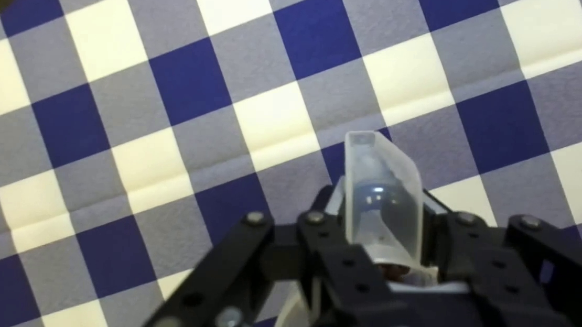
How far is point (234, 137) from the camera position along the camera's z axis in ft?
0.768

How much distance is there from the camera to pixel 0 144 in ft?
0.823

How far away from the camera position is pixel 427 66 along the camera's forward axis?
220 millimetres

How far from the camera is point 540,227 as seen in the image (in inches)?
4.68

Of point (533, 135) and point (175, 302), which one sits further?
point (533, 135)

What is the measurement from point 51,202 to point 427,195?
229 mm

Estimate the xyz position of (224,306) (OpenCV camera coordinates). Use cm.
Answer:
(-1.6, 3.4, 9.2)

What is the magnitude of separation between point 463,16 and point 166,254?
0.226m

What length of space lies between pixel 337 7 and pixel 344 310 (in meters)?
0.187

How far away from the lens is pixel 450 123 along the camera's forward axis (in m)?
0.220

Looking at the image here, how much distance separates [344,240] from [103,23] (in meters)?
0.212

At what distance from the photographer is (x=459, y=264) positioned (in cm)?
11.2

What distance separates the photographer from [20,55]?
0.246 m

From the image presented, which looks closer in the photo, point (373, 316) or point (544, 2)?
point (373, 316)

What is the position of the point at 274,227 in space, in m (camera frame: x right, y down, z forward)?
(-0.005, 0.021, 0.128)

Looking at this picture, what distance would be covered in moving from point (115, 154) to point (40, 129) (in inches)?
2.06

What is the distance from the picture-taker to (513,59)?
215mm

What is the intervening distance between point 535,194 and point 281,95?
0.514 ft

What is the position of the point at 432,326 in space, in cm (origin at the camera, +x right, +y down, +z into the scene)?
(3.1, 3.6, 8.5)

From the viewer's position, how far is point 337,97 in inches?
8.91

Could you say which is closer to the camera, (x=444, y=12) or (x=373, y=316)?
(x=373, y=316)
